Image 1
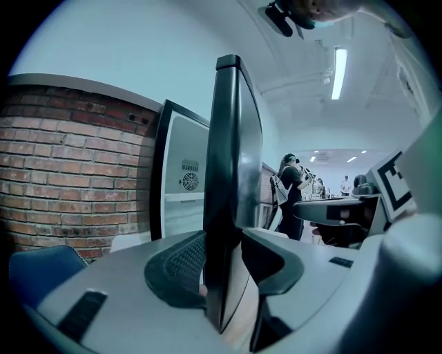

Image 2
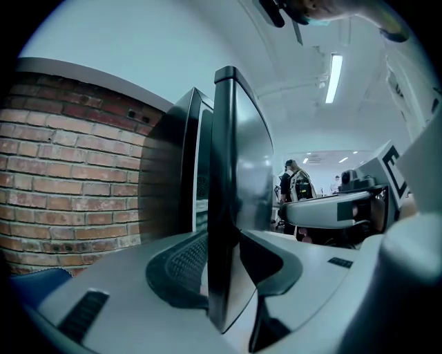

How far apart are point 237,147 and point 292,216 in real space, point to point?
0.094 m
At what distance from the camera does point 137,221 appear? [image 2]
0.390 m
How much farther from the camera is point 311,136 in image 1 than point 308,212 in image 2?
2.143 m
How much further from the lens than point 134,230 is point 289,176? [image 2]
0.865 m
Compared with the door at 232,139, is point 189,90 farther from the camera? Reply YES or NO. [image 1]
YES
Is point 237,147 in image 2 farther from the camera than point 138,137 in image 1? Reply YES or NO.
NO
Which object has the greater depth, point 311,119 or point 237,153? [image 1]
point 311,119
